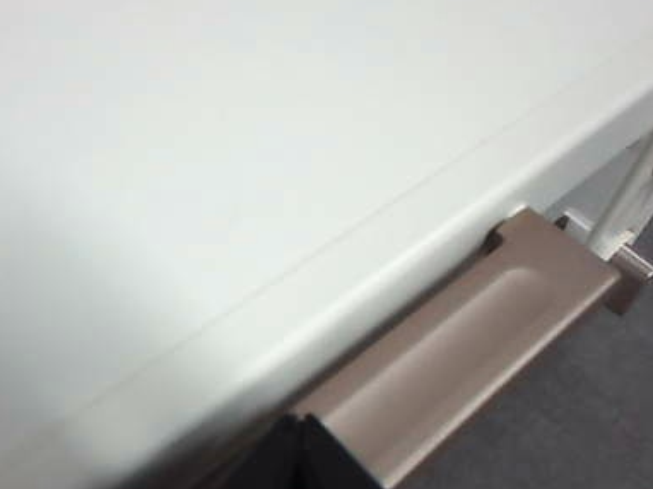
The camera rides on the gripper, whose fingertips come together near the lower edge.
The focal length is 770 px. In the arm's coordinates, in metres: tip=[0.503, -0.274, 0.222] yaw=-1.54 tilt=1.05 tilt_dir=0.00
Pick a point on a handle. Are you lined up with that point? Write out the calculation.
Handle: at (455, 356)
Spot straight below the gripper: (302, 473)
Gap right in the image ≈ 0.030 m
Gap up in the image ≈ 0.030 m
Image right, in the arm's axes = (cos(yaw), sin(yaw)) = (cos(-1.54), sin(-1.54)) = (0.031, -1.000)
Image up, in the arm's axes = (-sin(yaw), cos(yaw)) = (1.000, 0.031)
Move = gap right × image right + gap up × image up = 0.030 × (0.031, -1.000) + 0.030 × (1.000, 0.031) = (0.031, -0.029) m
Target = tip + move = (0.503, -0.274) + (0.031, -0.029) = (0.534, -0.303) m
Distance to move = √(0.031² + (-0.029)²) = 0.042 m
Lined up (within 0.02 m)? 0.042 ≥ 0.02, so no
